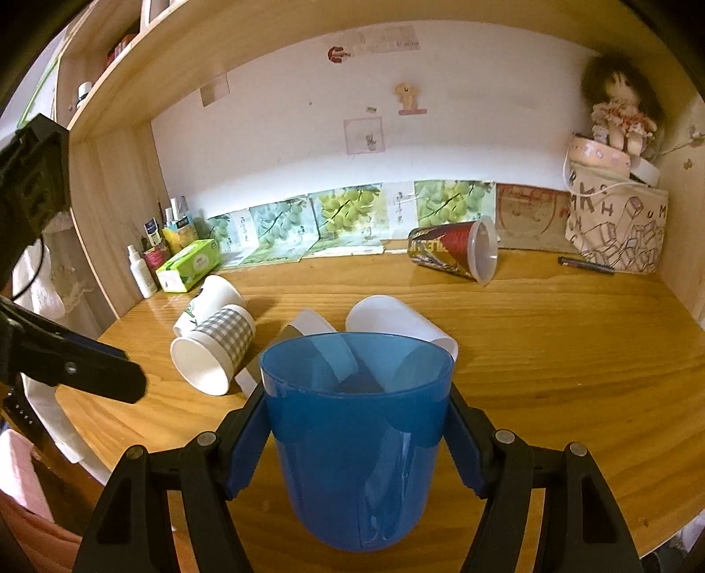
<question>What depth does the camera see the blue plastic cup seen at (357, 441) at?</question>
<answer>7 cm.</answer>
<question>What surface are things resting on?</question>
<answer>A wooden desktop</answer>
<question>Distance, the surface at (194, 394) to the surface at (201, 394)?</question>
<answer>1 cm.</answer>
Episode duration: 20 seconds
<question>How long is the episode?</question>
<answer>20 seconds</answer>
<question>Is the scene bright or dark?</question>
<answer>Fairly bright</answer>
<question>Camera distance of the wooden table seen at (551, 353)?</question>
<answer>22 cm.</answer>
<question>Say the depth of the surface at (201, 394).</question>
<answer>25 cm.</answer>
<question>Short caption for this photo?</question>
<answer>Gripper holding a blue cup</answer>
